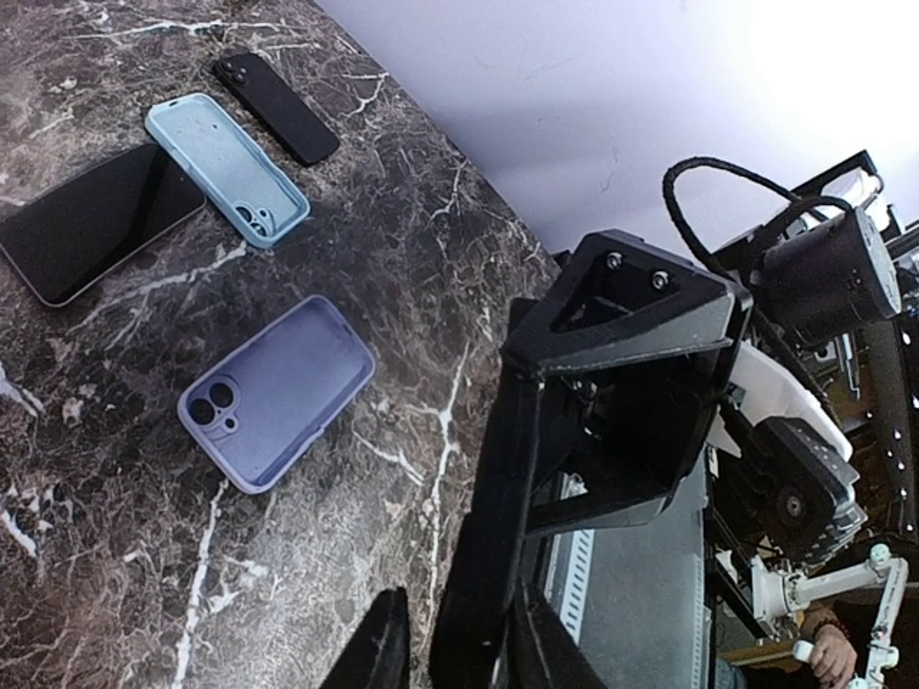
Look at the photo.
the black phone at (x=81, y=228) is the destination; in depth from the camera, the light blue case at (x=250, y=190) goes closer
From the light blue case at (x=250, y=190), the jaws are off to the right as seen in the photo.
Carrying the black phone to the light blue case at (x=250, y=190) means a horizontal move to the right in the frame.
